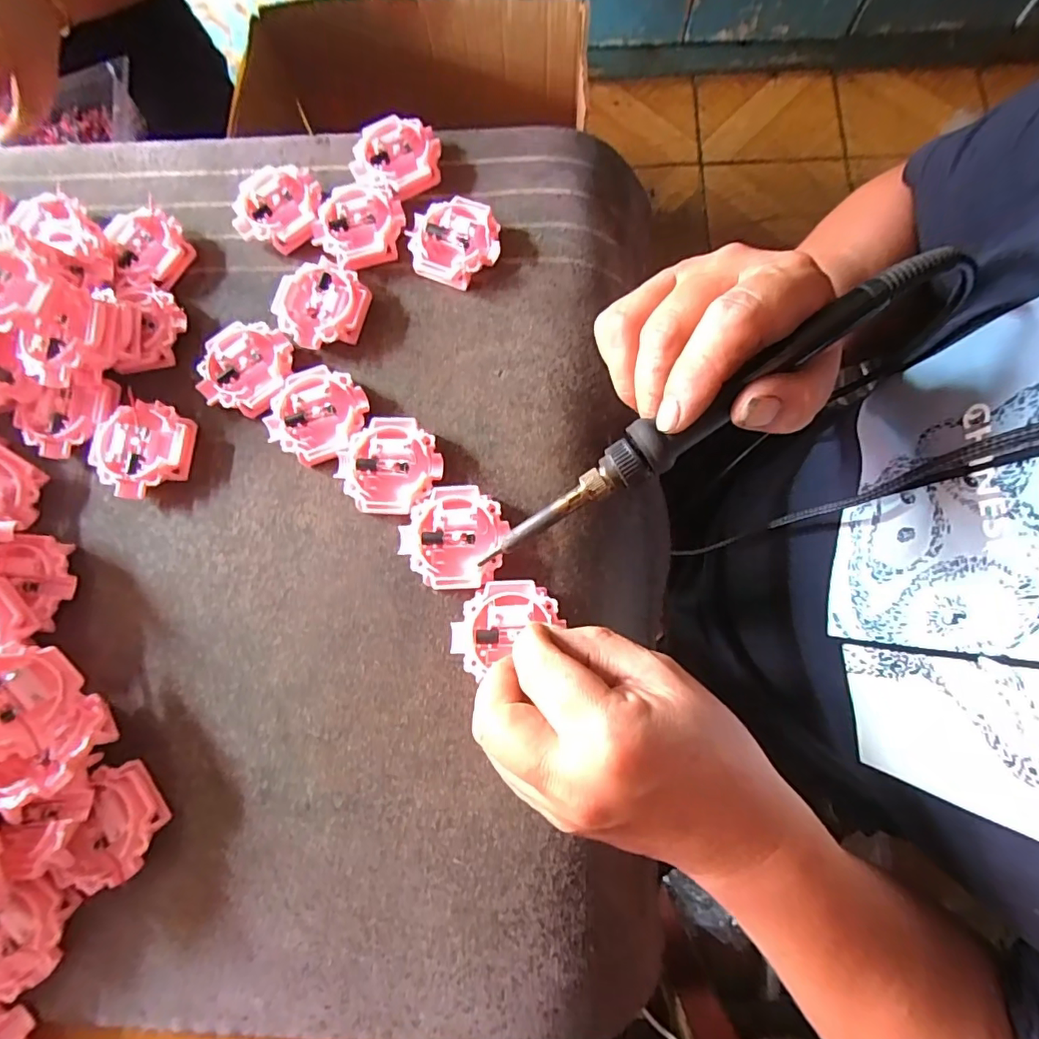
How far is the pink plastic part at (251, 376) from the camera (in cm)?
30.0
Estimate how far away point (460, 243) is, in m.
0.30
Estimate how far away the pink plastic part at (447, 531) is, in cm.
27.2
